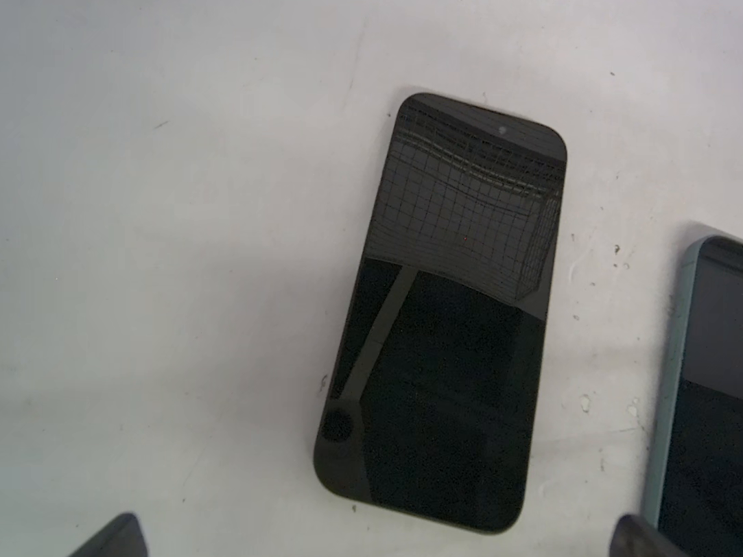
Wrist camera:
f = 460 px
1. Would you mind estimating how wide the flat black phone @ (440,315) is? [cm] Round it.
~7 cm
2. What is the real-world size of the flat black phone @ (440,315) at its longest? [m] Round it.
~0.15 m
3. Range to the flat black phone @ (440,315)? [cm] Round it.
~17 cm
